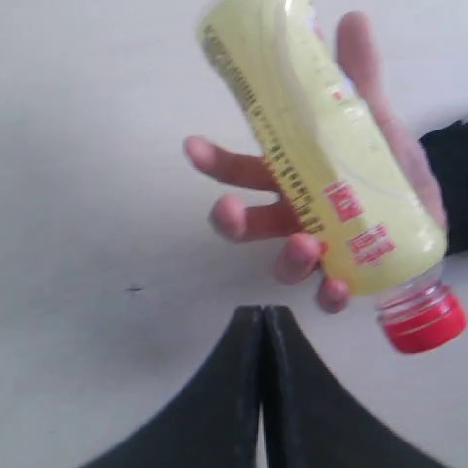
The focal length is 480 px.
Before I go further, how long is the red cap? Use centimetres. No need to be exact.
3 cm.
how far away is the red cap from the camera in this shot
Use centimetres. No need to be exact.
18 cm.
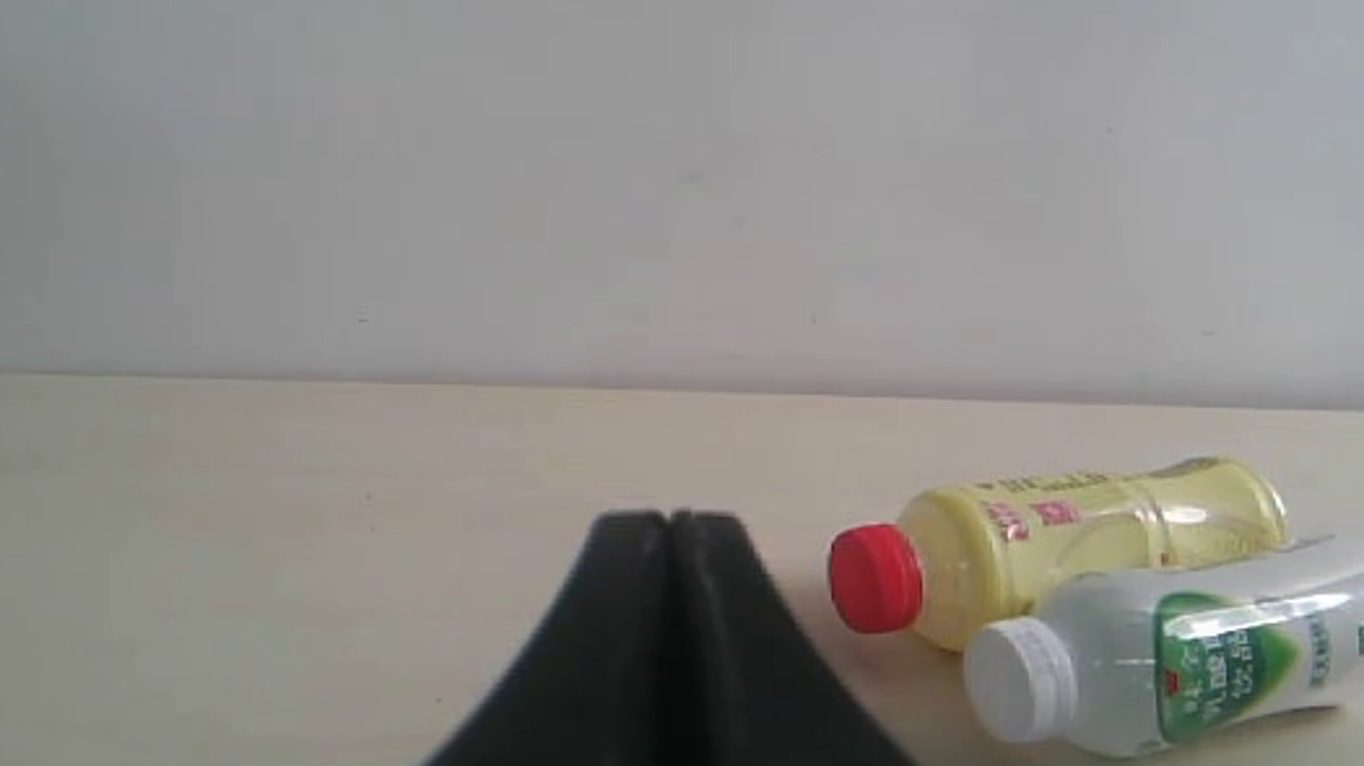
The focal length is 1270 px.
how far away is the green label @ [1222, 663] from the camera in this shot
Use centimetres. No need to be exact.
45 cm.
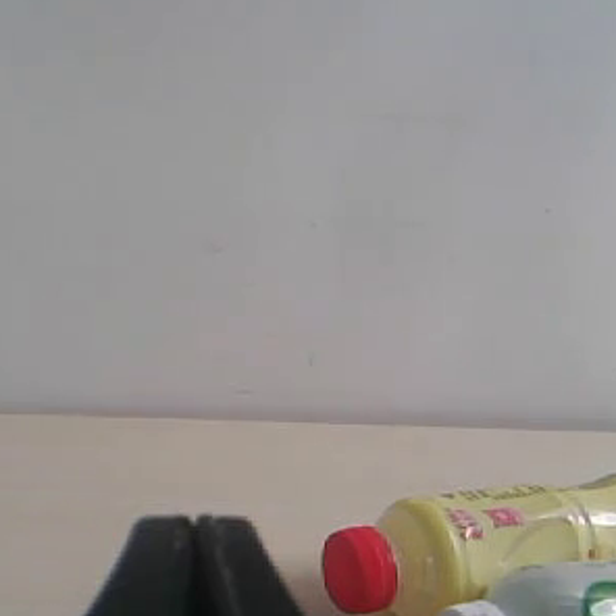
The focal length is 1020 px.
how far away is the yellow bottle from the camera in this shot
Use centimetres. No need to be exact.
49 cm.
